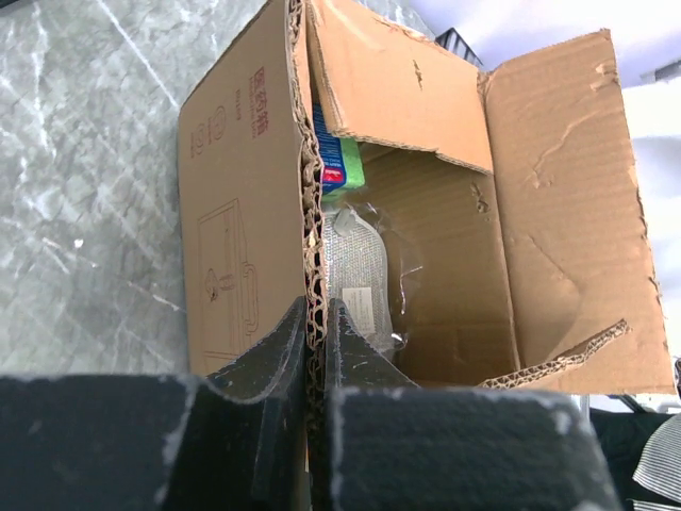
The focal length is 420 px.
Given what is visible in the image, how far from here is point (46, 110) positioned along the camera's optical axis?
0.305 metres

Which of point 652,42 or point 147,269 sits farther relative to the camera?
point 652,42

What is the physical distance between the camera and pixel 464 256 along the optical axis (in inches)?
13.79

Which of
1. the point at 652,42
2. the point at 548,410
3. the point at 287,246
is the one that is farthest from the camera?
the point at 652,42

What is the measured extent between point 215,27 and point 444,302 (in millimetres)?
350

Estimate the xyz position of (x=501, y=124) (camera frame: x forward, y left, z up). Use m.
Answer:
(0.326, -0.128, 0.106)

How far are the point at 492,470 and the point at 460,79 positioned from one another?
330 millimetres

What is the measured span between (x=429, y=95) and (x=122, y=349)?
0.286 meters

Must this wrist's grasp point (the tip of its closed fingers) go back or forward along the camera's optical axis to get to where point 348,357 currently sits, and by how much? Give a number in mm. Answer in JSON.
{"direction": "back", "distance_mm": 59}

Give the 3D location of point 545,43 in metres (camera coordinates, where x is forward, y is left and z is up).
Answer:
(0.710, -0.356, 0.371)

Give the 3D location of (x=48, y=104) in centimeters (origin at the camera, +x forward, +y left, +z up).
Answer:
(30.7, 21.7, 11.4)

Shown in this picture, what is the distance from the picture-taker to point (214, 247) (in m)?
0.249

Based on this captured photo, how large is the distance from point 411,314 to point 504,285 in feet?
0.324

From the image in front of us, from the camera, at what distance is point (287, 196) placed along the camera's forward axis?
0.555ft

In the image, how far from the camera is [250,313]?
0.203 meters

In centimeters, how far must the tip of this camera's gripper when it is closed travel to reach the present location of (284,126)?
8.1

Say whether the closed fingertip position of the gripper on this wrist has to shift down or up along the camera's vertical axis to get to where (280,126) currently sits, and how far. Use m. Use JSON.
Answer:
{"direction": "up", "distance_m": 0.075}

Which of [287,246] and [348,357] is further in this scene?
[287,246]

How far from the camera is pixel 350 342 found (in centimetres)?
10.0

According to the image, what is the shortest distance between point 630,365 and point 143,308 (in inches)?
13.62

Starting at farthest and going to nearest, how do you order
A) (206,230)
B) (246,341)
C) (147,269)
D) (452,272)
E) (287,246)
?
1. (452,272)
2. (147,269)
3. (206,230)
4. (246,341)
5. (287,246)

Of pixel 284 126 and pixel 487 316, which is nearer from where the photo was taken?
pixel 284 126

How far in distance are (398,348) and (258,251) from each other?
0.244 m

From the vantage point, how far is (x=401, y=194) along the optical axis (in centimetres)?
39.4

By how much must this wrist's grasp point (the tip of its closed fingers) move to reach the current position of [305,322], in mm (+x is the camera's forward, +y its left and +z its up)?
(-31, 3, 0)

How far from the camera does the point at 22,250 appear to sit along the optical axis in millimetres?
281

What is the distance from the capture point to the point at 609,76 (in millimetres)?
284
